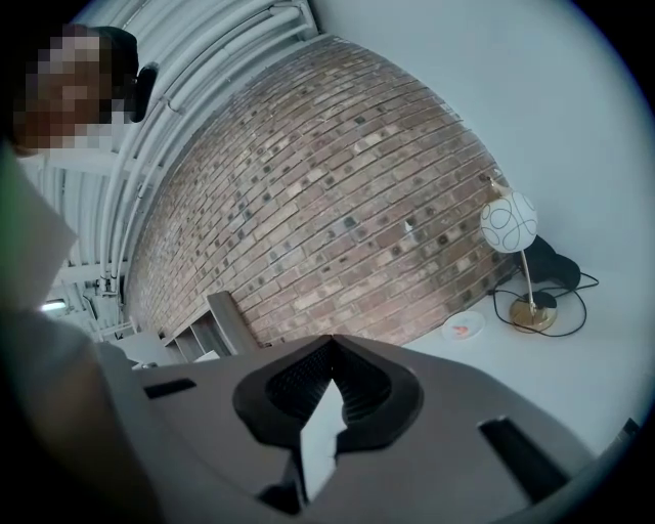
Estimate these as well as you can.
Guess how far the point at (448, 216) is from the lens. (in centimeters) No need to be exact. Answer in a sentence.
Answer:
The depth is 48 centimetres.
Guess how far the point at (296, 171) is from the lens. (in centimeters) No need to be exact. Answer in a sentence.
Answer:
The depth is 58 centimetres.
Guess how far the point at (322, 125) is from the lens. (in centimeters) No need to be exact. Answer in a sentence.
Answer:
The depth is 55 centimetres.
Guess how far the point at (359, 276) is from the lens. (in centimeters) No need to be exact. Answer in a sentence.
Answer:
The depth is 56 centimetres.
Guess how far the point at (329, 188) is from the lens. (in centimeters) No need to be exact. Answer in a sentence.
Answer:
The depth is 56 centimetres.
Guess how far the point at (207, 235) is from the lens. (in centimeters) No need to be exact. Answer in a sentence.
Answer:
The depth is 72 centimetres.
